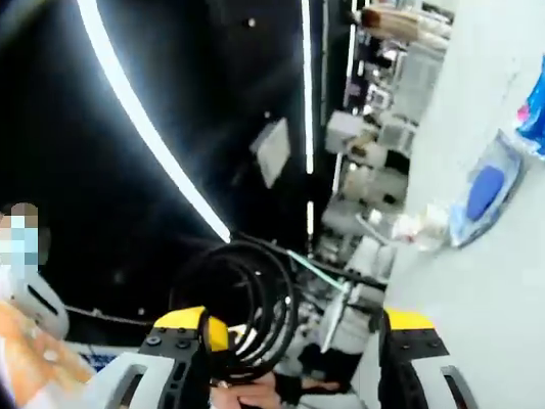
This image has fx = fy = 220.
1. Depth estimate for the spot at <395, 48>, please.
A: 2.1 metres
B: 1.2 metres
A
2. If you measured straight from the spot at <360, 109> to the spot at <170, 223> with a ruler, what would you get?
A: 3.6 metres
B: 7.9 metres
A
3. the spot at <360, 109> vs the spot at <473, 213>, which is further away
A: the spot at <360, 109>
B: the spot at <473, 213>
A
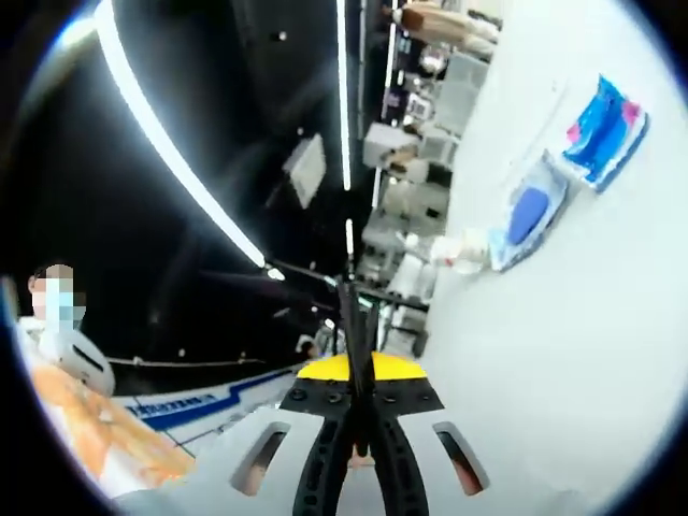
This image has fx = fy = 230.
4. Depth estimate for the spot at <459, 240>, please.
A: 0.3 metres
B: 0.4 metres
B
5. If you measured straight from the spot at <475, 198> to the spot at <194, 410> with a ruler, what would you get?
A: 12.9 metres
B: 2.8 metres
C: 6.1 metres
B
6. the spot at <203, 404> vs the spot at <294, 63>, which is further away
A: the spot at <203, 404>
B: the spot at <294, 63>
B
